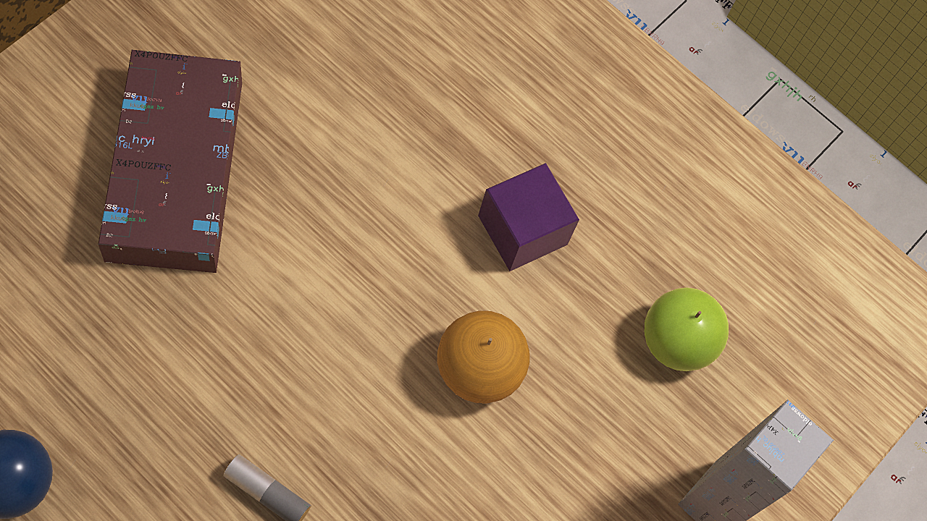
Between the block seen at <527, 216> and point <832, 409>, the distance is 307 mm.
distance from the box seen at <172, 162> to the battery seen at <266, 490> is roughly 282 mm
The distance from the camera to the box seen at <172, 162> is 1148 mm.
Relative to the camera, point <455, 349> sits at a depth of 1094 mm.
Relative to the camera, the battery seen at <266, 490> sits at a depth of 1077 mm.
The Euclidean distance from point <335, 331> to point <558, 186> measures 221 mm.
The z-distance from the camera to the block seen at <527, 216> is 1147 mm.
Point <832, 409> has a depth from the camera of 1176 mm.
